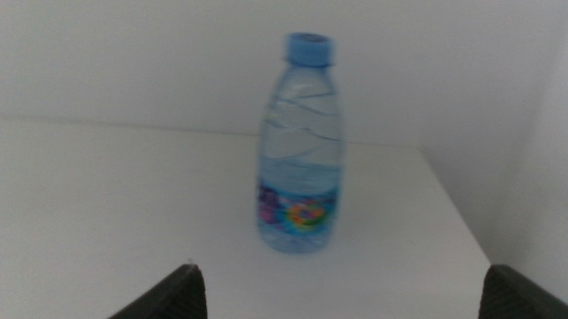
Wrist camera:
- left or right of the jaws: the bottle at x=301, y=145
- Left
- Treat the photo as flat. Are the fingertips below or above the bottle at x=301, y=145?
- Below
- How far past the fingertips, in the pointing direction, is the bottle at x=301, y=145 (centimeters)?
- 20.2 centimeters
